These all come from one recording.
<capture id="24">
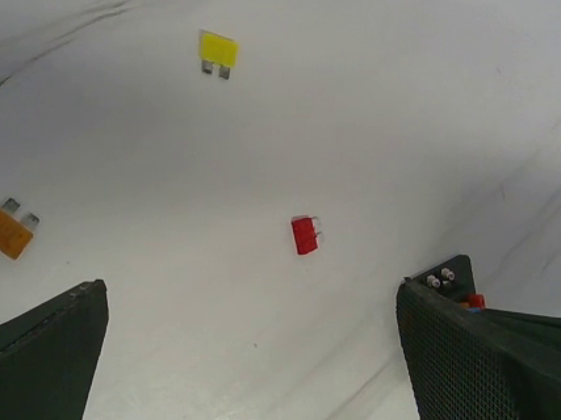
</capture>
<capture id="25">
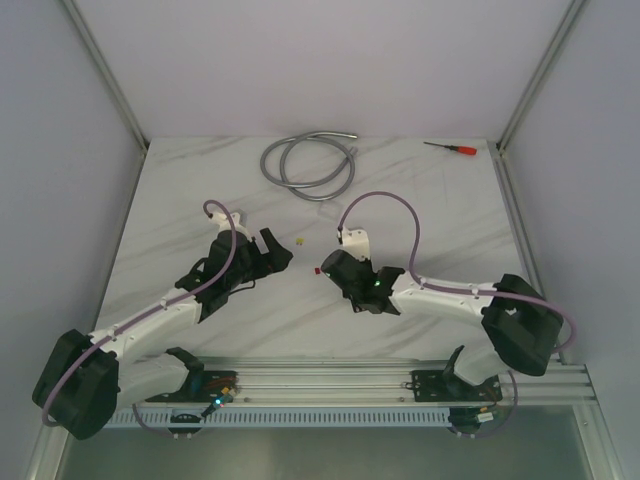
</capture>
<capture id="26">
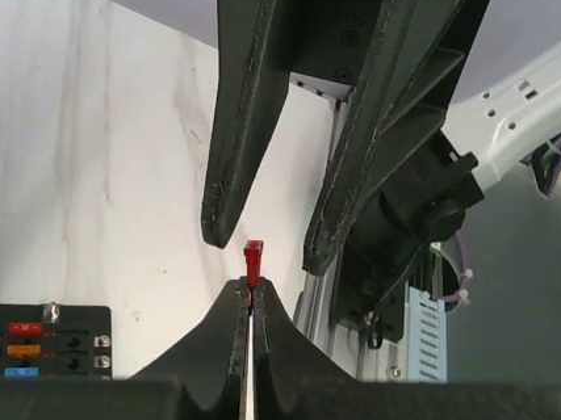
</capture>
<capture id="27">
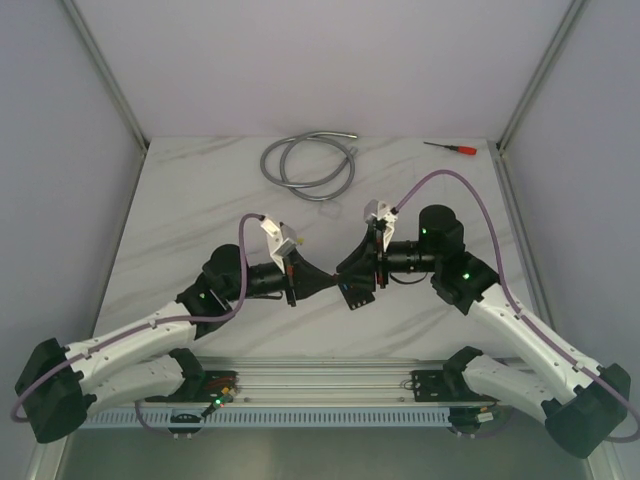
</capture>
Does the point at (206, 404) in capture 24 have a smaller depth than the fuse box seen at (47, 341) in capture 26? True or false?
True
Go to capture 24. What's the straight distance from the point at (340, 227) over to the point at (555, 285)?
About 24.4 cm
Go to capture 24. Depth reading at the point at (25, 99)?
About 20.2 cm
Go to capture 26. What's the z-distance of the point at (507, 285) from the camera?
About 58.6 cm
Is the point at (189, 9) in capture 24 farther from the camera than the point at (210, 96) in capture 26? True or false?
False
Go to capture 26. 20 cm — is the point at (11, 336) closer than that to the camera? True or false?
False
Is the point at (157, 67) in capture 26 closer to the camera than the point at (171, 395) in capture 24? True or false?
False
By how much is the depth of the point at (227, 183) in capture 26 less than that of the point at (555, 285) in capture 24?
30.3 cm
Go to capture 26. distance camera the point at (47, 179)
About 43.4 cm
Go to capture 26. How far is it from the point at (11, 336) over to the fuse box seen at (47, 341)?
About 2.3 cm
